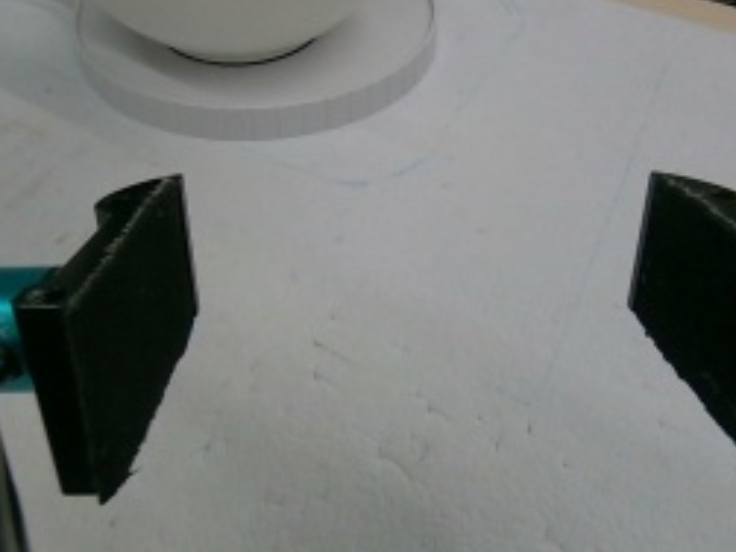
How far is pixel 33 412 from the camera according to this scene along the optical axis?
6.82 inches

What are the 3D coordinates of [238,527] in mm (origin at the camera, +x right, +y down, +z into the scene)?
(-31, 61, 157)

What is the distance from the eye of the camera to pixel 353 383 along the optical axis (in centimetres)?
18.3

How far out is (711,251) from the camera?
91 mm

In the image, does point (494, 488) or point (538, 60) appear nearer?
point (494, 488)

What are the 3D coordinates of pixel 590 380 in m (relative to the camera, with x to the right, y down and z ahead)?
(0.065, 0.030, 0.186)

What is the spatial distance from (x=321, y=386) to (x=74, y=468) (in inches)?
4.17

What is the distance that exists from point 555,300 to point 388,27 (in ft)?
0.496

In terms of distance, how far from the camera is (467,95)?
273mm

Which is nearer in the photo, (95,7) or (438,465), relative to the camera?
(438,465)

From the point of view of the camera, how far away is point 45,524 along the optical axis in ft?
0.509

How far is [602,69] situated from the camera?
0.290m

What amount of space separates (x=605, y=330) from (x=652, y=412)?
0.093 feet

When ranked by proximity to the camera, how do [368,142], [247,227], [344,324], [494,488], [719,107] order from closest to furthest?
1. [494,488]
2. [344,324]
3. [247,227]
4. [368,142]
5. [719,107]

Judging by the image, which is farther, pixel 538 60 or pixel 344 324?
pixel 538 60

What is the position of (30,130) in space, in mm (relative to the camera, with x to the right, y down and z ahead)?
(-134, -58, 249)

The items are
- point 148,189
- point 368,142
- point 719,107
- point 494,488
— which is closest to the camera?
point 148,189

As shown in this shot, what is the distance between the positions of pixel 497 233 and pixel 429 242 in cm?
2.4

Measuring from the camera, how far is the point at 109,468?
0.082 metres

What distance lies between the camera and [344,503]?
16.1 centimetres

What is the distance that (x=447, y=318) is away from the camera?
0.650ft

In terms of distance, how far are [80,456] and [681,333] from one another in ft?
0.284

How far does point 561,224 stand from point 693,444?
0.084 metres
